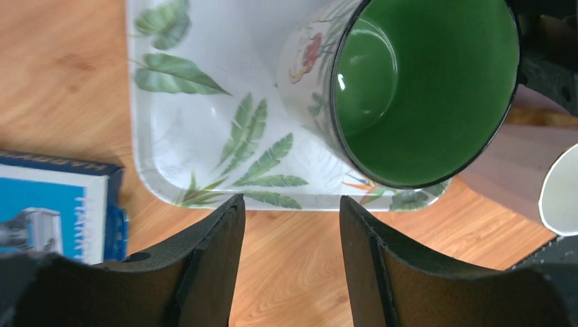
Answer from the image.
A hand reaching in from which edge of the photo is less likely to knock the mug near (x=396, y=78), left or right? left
If every pixel's y were replaced by height minus y, which side would the blue box near (x=63, y=217) land on, left or right? left
